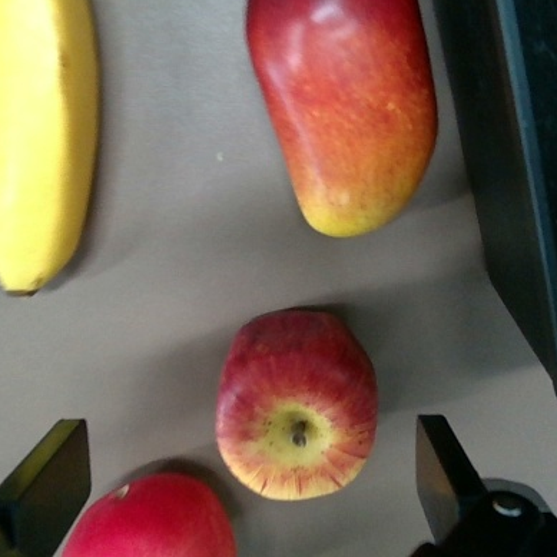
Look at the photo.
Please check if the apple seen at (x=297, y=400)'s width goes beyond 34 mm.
Yes.
